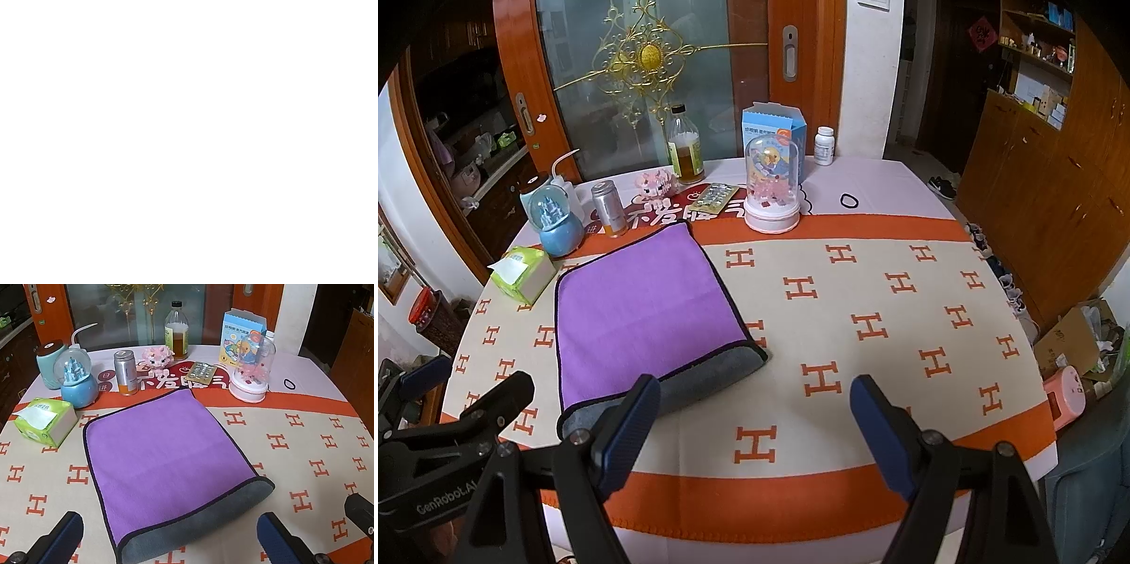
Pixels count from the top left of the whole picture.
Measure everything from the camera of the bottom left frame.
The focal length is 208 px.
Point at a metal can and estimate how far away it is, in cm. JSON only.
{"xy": [125, 372], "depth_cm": 46.7}
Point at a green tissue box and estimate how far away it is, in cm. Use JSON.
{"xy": [46, 421], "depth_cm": 38.8}
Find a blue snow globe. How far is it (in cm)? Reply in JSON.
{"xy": [78, 382], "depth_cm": 44.5}
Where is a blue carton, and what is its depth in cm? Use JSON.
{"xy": [240, 331], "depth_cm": 50.2}
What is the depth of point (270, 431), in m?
0.44
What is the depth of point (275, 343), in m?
0.68
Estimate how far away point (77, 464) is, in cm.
39.8
